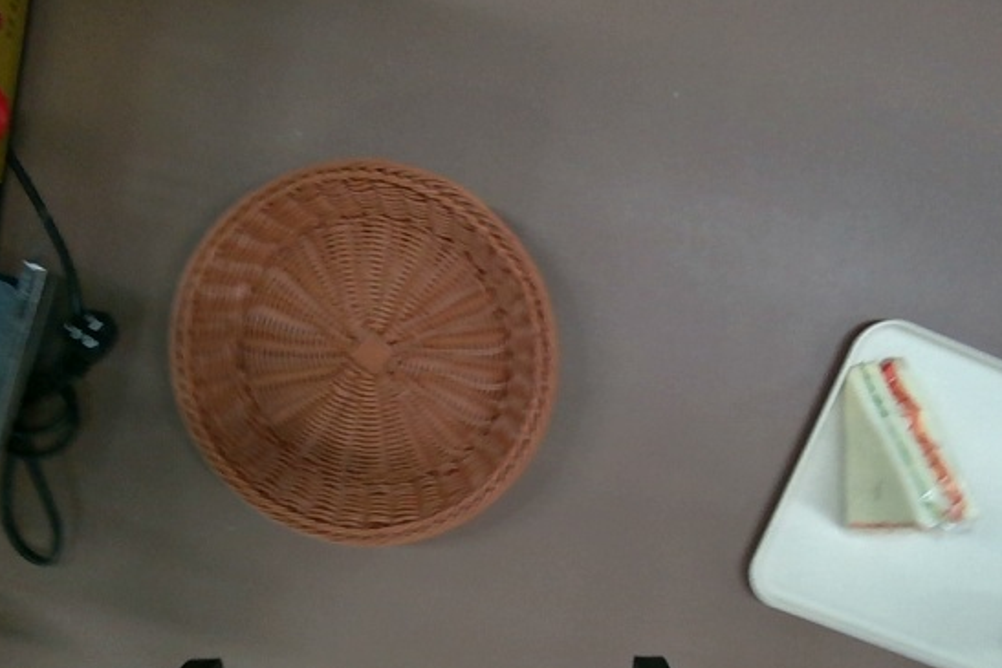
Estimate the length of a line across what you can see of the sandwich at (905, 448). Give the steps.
Actual span ~ 13.5 cm
Endpoints: (903, 361), (907, 527)
Span in the image = sqrt((907 - 903)**2 + (527 - 361)**2) = 166 px
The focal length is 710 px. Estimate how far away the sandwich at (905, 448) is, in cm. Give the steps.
Depth = focal length * actual span / span in the image = 710 * 13.5 / 166 = 57.7 cm
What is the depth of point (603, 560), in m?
0.611
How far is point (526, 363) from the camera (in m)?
0.545
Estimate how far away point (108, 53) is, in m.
0.545
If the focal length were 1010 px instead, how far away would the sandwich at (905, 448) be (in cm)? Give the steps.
Depth = focal length * actual span / span in the image = 1010 * 13.5 / 166 = 82.1 cm
